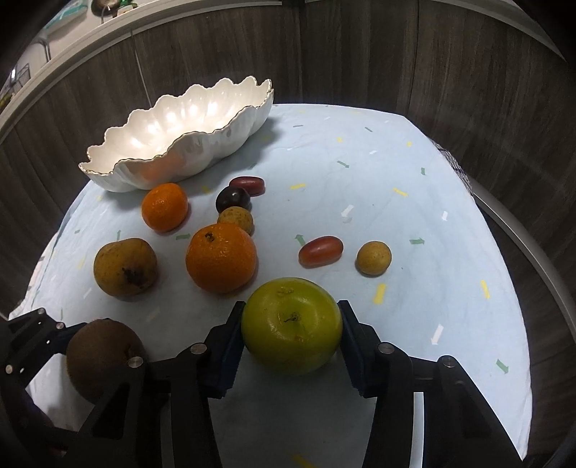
Query: What is the depth value of pixel column 417, row 305?
A: 2.6 cm B: 5.7 cm C: 12.4 cm
Result: C
Query: What's the distance from my viewpoint to pixel column 391, row 300?
A: 7.5 cm B: 12.8 cm C: 22.1 cm
Result: B
Query: Depth of pixel column 171, row 280 from the viewer?
A: 14.9 cm B: 4.2 cm C: 8.0 cm D: 27.9 cm
Result: A
Query: What's the depth of pixel column 213, row 109 in this frame?
A: 51.3 cm B: 11.8 cm C: 19.3 cm D: 31.4 cm
Result: D
Query: depth from camera for pixel column 348, row 171
A: 21.1 cm B: 12.2 cm C: 7.0 cm
Result: A
